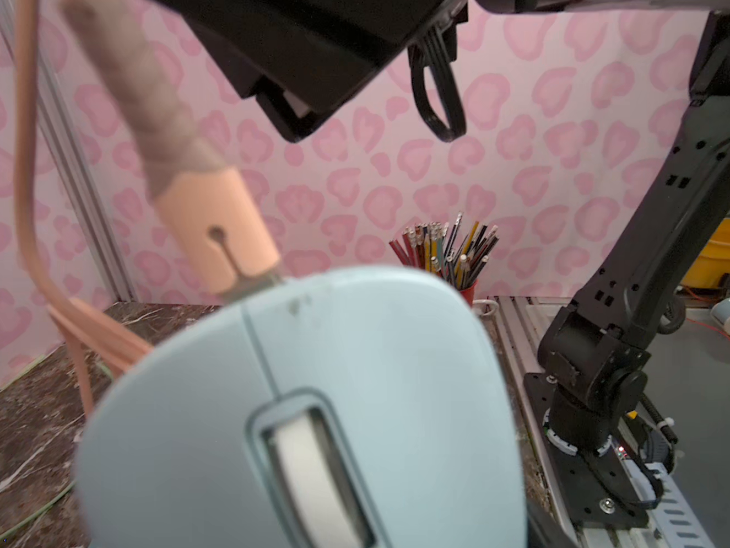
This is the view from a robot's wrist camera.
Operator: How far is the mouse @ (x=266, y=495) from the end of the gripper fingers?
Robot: 0.054 m
